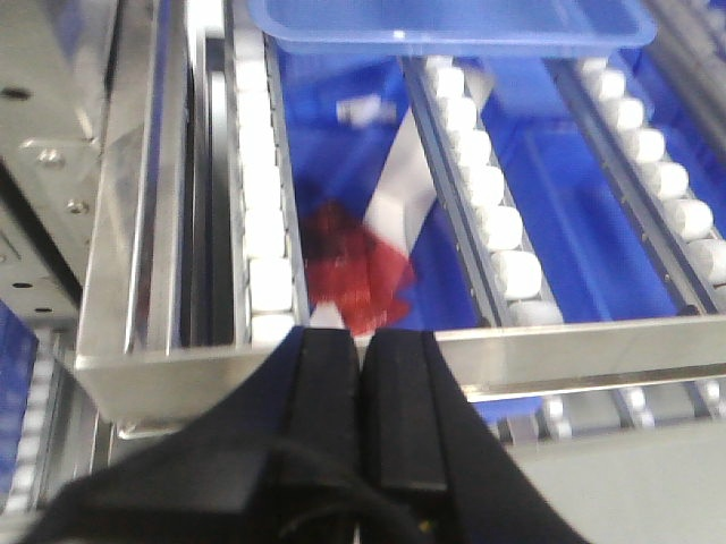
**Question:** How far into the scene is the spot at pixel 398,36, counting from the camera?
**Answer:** Depth: 42.0 cm.

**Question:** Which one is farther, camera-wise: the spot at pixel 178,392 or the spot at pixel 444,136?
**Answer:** I'd go with the spot at pixel 444,136.

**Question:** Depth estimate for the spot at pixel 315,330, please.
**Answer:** Estimated at 11.3 cm.

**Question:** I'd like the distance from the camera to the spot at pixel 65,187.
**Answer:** It's roughly 33.9 cm from the lens.

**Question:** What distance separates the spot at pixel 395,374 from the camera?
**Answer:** The spot at pixel 395,374 sits about 9.7 cm away.

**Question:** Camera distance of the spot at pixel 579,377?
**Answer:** I'd estimate 33.1 cm.

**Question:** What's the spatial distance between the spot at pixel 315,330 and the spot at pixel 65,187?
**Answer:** I get 28.3 cm.

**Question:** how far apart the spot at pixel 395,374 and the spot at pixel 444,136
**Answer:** They're about 31.2 cm apart.

